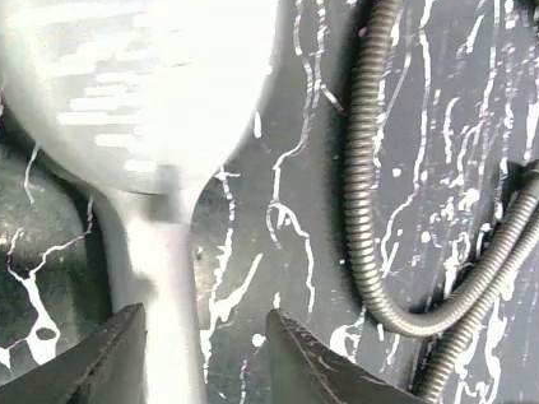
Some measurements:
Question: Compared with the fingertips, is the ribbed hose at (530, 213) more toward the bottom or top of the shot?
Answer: top

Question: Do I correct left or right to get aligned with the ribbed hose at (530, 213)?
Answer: right

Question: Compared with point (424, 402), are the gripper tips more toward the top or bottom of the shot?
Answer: top

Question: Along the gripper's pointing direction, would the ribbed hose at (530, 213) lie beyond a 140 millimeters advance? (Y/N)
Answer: Y

